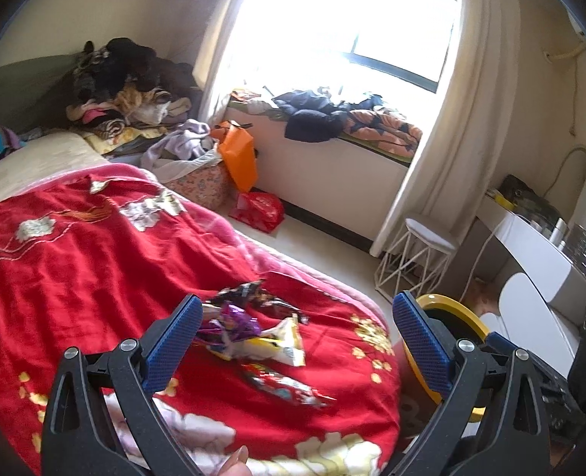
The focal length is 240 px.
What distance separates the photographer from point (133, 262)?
25.7 cm

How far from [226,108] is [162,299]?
1.773m

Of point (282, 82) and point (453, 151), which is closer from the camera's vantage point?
point (453, 151)

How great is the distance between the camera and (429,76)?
1.443m

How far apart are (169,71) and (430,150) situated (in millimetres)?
1772

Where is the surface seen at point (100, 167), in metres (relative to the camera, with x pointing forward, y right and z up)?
(0.469, -0.540, 0.194)

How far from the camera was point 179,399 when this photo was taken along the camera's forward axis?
158 millimetres

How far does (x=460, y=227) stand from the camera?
3.769ft

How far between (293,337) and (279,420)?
3.79 inches

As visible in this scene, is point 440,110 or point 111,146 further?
point 111,146

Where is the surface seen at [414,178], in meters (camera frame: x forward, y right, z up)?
(1.054, 0.618, 0.301)

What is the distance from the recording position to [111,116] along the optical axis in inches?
39.34

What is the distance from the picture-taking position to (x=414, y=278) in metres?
1.367

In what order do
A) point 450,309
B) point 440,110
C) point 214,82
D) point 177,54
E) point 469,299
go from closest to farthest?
point 450,309, point 440,110, point 469,299, point 214,82, point 177,54

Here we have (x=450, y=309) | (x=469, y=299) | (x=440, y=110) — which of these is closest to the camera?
(x=450, y=309)

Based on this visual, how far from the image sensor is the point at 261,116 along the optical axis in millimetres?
1499

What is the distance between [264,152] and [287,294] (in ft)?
4.751

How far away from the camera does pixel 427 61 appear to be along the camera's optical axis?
4.533 ft

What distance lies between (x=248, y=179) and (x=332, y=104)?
0.745 meters

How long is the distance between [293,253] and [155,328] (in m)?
1.276

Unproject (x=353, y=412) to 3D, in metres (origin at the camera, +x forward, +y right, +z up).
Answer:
(0.195, 0.065, -0.189)

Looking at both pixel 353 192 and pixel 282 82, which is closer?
pixel 353 192

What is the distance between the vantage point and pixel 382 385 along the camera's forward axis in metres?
0.234
